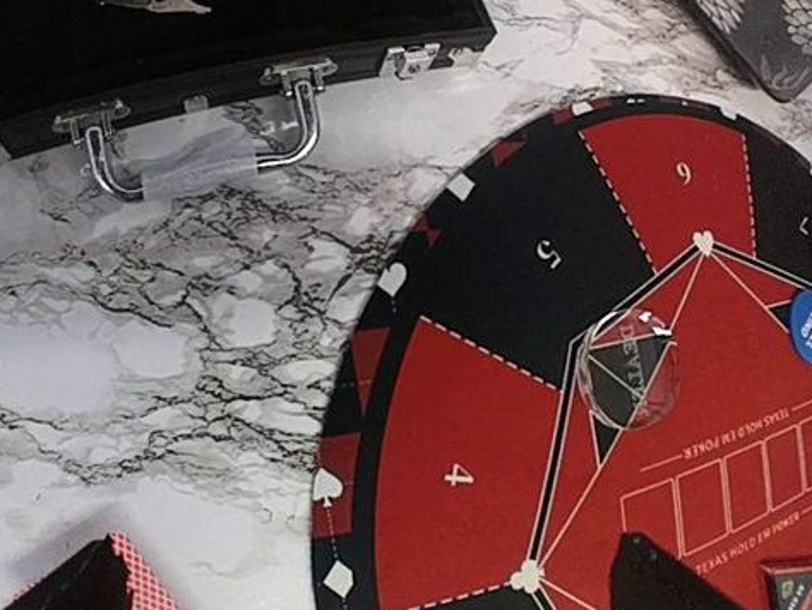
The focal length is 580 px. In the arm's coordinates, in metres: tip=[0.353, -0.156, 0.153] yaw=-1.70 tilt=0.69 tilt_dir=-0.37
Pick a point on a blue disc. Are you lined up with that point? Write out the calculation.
Blue disc: pixel (809, 317)
Where the gripper would land if it went straight down: (302, 484)
Error right in the image: about 0.324 m
Error up in the image: about 0.071 m
Image right, in the arm's axes = (cos(yaw), sin(yaw)) = (cos(-1.70), sin(-1.70)) = (-0.129, -0.992)
Image up, in the arm's axes = (-sin(yaw), cos(yaw)) = (0.992, -0.129)
Move = error right * image right + error up * image up = 0.324 * (-0.129, -0.992) + 0.071 * (0.992, -0.129) = (0.029, -0.331) m
Target = tip + move = (0.353, -0.156) + (0.029, -0.331) = (0.382, -0.487) m
Length of the move = sqrt(0.029^2 + (-0.331)^2) = 0.332 m
Lined up (within 0.02 m)? 0.332 >= 0.02, so no
